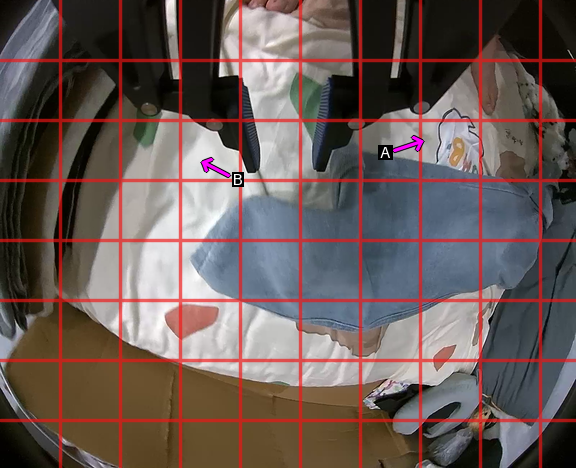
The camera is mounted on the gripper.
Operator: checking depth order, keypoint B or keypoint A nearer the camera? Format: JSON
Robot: {"estimate": "keypoint B"}
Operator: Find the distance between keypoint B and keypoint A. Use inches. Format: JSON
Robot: {"estimate_in": 9.9}
